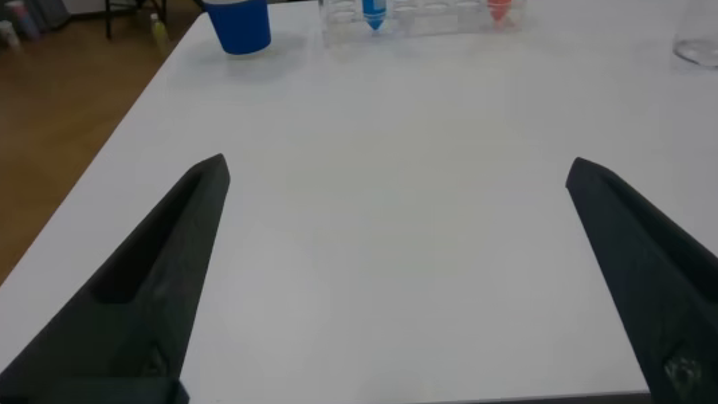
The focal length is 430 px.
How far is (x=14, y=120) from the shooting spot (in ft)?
6.250

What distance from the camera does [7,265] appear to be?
1.282 metres

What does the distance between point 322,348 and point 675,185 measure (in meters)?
0.272

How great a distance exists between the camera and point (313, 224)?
30.9 cm

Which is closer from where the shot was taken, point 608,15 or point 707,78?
point 707,78

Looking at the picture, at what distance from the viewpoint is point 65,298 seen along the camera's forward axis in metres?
0.282

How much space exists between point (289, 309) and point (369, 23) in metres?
0.374

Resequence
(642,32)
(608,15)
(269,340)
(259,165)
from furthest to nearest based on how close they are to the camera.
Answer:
(608,15) > (642,32) > (259,165) > (269,340)

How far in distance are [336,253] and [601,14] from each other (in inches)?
18.64

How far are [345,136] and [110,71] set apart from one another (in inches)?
89.45

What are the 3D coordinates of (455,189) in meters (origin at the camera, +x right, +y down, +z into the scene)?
(0.072, -0.009, 0.322)

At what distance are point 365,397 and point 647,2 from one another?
0.599 m

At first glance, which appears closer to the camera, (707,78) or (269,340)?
(269,340)

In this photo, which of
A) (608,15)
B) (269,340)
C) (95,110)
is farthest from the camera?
(95,110)

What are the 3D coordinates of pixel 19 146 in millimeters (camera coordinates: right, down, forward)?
(-1368, -223, 1739)

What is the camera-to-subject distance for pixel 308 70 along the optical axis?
1.549 feet

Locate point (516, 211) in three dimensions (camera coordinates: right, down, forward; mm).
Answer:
(110, 6, 302)

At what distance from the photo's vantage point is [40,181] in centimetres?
156.2

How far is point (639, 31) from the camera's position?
477 millimetres

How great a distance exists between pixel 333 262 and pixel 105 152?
0.253m

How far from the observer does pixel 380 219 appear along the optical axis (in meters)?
0.307

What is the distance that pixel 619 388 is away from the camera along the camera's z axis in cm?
21.1

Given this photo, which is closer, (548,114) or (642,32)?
(548,114)
